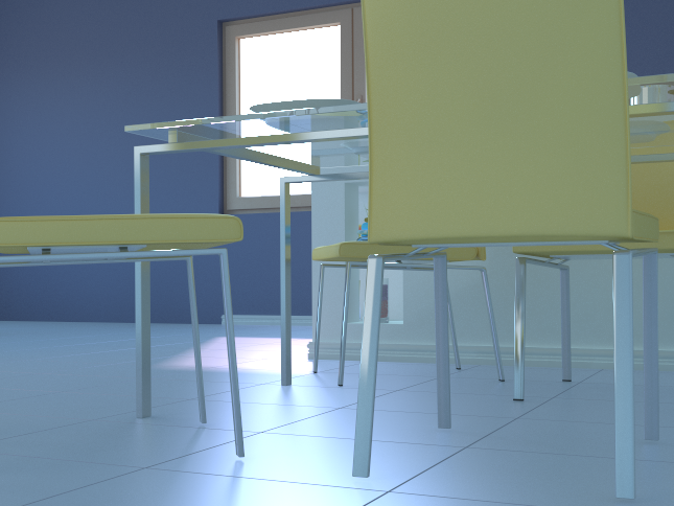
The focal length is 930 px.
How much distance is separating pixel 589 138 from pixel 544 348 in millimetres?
1820

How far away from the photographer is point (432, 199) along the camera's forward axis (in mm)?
1279

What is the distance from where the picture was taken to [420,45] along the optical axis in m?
1.26

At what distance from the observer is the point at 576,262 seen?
2917 millimetres

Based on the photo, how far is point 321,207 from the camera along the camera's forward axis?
329 centimetres

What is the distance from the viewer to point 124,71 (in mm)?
6377

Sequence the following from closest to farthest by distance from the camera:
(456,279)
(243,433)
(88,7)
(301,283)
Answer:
(243,433) → (456,279) → (301,283) → (88,7)

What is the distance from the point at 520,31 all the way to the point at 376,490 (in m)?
0.63

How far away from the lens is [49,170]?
21.8ft

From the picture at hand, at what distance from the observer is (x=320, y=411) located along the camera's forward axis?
77.2 inches

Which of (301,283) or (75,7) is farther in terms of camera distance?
(75,7)

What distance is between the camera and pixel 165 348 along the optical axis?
3.85 metres

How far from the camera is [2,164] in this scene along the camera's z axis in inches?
268

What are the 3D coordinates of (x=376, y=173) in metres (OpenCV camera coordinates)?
(0.06, -0.11, 1.33)

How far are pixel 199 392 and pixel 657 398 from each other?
0.83m

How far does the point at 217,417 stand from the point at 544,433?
65 cm

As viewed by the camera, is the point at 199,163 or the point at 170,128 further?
the point at 199,163

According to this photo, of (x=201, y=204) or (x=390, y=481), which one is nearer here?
(x=390, y=481)

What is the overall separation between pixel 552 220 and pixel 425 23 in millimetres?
312

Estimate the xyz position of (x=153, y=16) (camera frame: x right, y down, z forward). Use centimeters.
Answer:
(-124, -159, 629)

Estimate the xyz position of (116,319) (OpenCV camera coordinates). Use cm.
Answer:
(-152, 46, 636)

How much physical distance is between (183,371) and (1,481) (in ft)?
5.16

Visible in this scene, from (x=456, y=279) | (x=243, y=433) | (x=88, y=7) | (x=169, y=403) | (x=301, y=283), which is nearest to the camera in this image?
(x=243, y=433)
